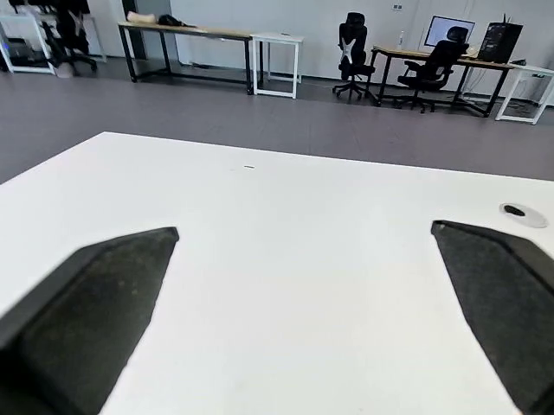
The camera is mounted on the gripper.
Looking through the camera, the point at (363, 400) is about 8 inches away.
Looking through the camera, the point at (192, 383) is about 8 inches away.
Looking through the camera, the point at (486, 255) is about 3 inches away.
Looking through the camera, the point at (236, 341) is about 9 inches away.
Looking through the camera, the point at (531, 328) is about 2 inches away.
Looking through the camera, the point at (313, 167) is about 20 inches away.
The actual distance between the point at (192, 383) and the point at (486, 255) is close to 8 inches.
